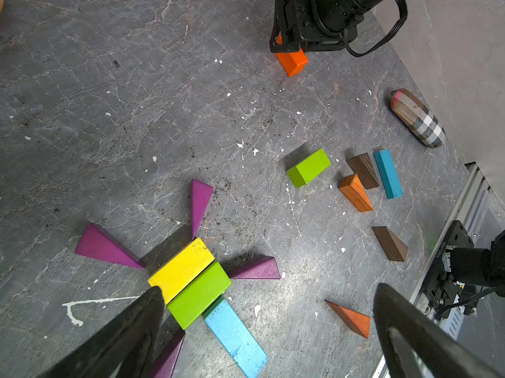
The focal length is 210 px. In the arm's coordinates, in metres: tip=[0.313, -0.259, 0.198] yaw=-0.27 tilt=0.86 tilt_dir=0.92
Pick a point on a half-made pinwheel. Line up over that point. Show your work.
Half-made pinwheel: pixel (192, 281)
Spot straight below the gripper: (212, 272)
Error right in the image: about -0.020 m
Error up in the image: about -0.008 m
Image right, in the arm's axes = (cos(yaw), sin(yaw)) = (cos(-0.27), sin(-0.27)) = (0.964, -0.267)
Image up, in the arm's axes = (-sin(yaw), cos(yaw)) = (0.267, 0.964)
Move = error right * image right + error up * image up = -0.020 * (0.964, -0.267) + (-0.008) * (0.267, 0.964) = (-0.021, -0.002) m
New position = tip + move = (0.313, -0.259) + (-0.021, -0.002) = (0.292, -0.261) m
Distance to move = sqrt((-0.021)^2 + (-0.002)^2) = 0.021 m
Lined up already (within 0.02 m)? 0.021 >= 0.02, so no
